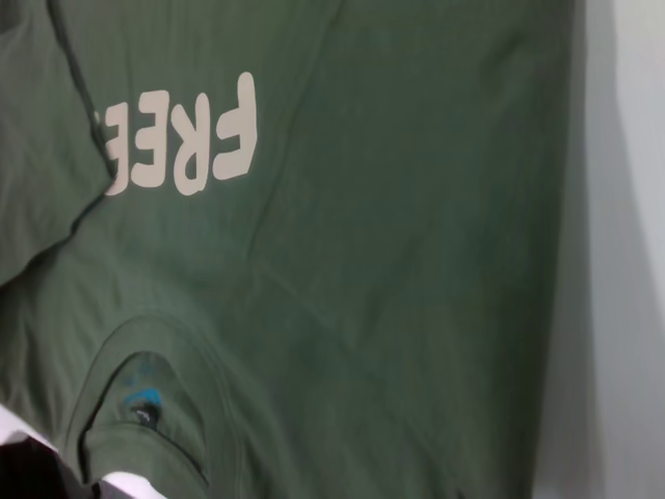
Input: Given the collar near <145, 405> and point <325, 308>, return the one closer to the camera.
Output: point <325, 308>
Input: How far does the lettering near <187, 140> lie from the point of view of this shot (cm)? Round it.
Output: 33 centimetres
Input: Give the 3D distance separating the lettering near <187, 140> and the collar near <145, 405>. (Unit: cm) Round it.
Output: 14 centimetres
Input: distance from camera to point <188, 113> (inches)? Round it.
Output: 13 inches
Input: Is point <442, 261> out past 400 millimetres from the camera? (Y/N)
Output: N
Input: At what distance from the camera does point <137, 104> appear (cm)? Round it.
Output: 37 centimetres
